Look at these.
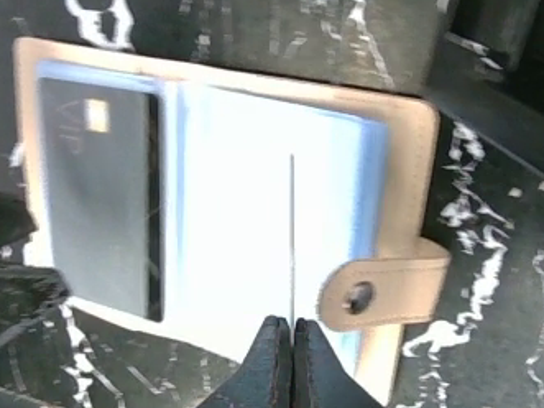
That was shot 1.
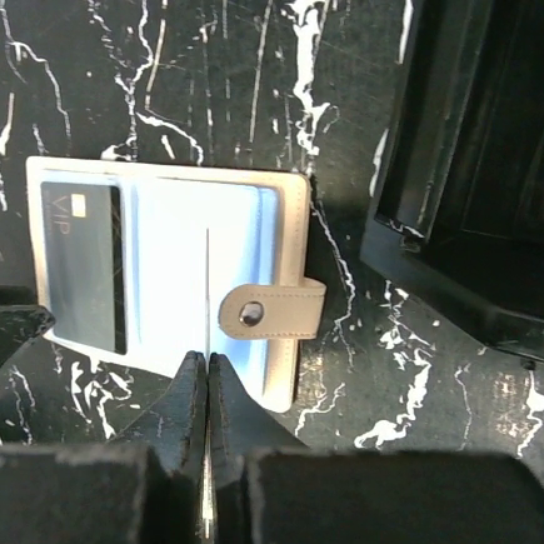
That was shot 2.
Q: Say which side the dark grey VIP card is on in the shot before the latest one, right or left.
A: Left.
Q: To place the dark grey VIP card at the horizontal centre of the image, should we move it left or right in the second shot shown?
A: Right.
